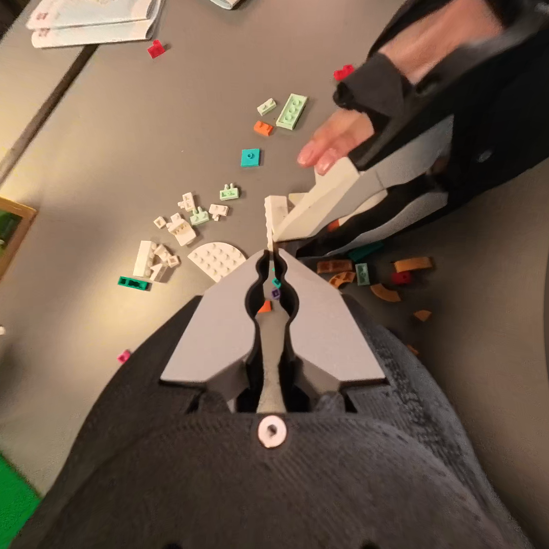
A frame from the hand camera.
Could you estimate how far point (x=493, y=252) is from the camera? 15.9 centimeters or so.
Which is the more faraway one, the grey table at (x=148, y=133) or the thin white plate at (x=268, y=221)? The grey table, by depth.
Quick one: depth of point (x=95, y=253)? Somewhere near 22.1 centimeters.
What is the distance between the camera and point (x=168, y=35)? 26.2 centimeters or so.
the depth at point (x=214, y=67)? Close to 24.0 centimeters.
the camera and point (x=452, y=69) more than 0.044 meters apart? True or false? true
